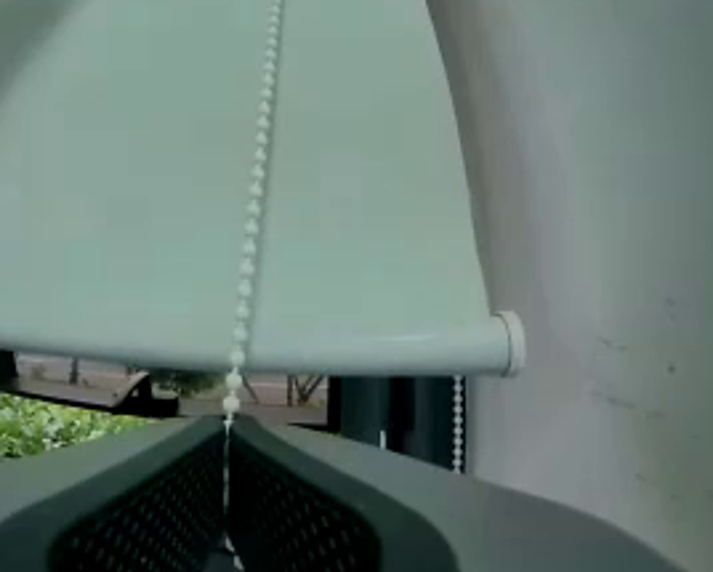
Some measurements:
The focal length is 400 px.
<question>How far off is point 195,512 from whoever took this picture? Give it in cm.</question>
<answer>Point 195,512 sits 9.0 cm from the camera.</answer>
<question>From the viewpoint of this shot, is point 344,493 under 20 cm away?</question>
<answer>yes</answer>
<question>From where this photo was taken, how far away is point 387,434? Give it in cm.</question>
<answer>Point 387,434 lies at roughly 31.9 cm from the camera.</answer>
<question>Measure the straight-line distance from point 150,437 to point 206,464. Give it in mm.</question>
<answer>Measured point to point, point 150,437 and point 206,464 are 15 mm apart.</answer>
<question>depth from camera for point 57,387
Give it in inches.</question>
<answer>Relative to the camera, point 57,387 sits at a depth of 24.1 in.</answer>
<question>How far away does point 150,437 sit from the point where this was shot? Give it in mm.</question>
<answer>In camera coordinates, point 150,437 has a depth of 86 mm.</answer>
